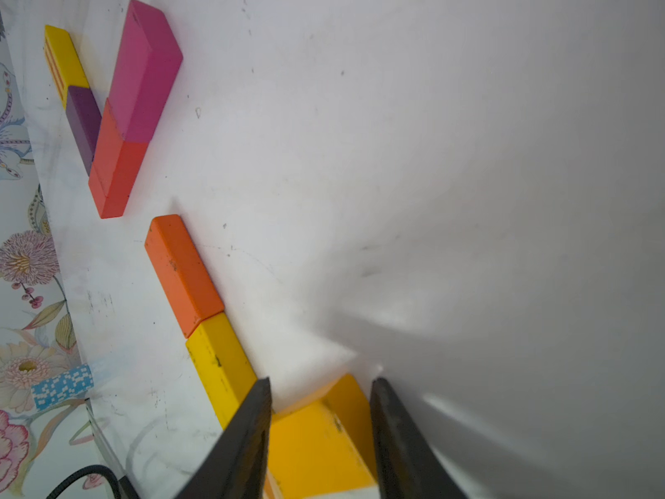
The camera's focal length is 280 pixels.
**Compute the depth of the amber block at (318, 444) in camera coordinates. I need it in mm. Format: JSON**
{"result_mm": 99}

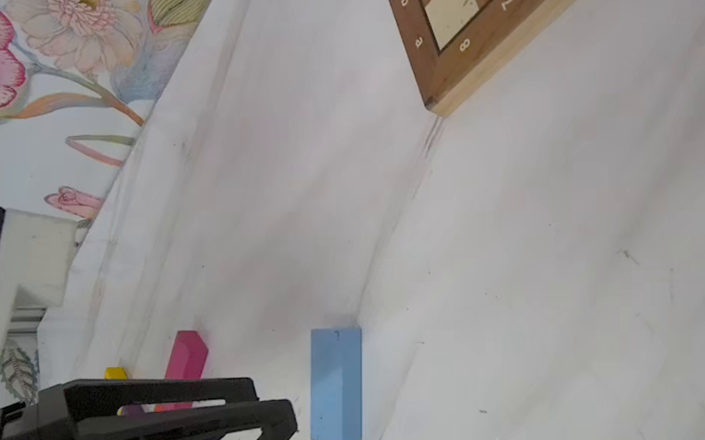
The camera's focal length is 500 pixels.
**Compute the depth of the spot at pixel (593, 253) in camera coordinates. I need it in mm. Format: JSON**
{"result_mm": 185}

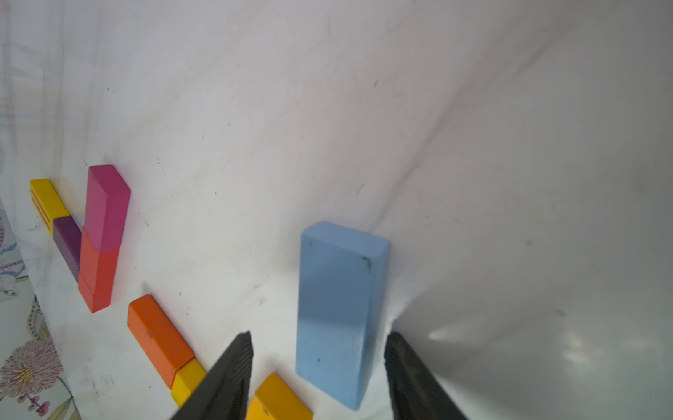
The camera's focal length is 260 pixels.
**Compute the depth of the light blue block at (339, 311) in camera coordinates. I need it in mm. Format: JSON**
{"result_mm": 87}

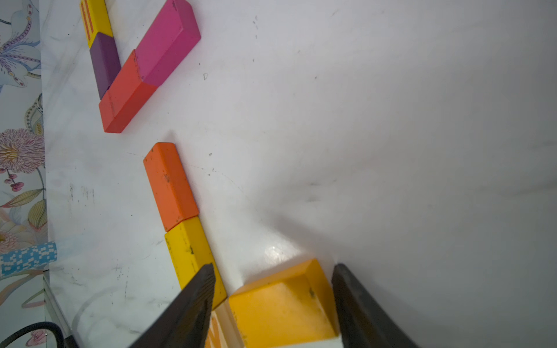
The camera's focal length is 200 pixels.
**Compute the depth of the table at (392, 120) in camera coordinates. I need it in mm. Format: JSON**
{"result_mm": 81}

